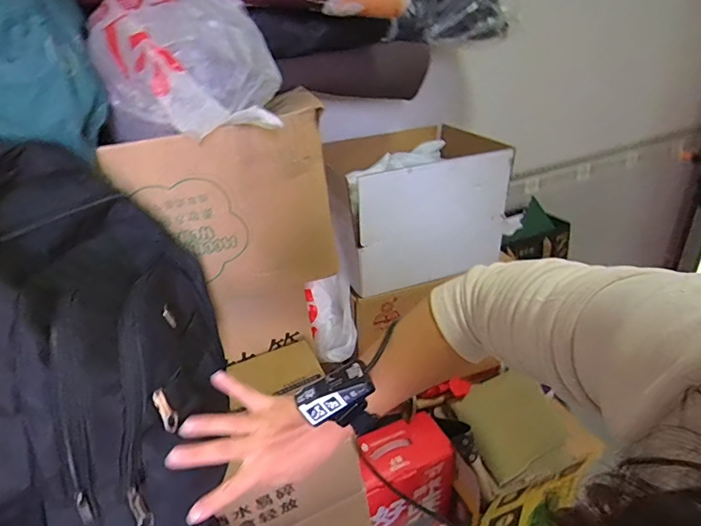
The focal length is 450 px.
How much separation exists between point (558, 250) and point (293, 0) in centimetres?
93.8

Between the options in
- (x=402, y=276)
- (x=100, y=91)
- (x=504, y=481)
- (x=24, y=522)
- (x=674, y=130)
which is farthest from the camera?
(x=674, y=130)

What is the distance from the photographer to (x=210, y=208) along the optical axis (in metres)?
0.644

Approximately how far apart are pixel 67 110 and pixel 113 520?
0.429m

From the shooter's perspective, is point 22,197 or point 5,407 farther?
point 22,197

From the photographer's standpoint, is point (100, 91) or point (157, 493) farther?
point (100, 91)

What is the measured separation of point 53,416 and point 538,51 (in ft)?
3.943

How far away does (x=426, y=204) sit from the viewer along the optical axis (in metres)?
0.914

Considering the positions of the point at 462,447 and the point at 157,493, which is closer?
the point at 157,493

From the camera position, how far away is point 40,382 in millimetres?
343

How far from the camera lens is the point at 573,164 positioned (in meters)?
1.378

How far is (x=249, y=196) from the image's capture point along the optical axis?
0.654 metres

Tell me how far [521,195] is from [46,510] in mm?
1323

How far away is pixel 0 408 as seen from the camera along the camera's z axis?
0.341 metres

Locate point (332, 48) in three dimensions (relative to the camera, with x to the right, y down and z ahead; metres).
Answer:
(-0.034, -0.394, 0.832)

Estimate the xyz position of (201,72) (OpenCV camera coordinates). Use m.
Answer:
(-0.188, -0.240, 0.563)

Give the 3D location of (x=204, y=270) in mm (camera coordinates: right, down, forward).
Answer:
(-225, 11, 692)

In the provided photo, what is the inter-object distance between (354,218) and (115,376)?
0.573 meters

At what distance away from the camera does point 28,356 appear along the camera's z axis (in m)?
0.338

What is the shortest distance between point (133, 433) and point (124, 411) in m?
0.032

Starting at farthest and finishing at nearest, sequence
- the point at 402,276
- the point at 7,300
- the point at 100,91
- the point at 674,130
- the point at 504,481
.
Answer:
1. the point at 674,130
2. the point at 504,481
3. the point at 402,276
4. the point at 100,91
5. the point at 7,300

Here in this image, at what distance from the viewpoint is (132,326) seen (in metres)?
0.410

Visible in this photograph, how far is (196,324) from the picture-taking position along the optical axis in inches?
22.21
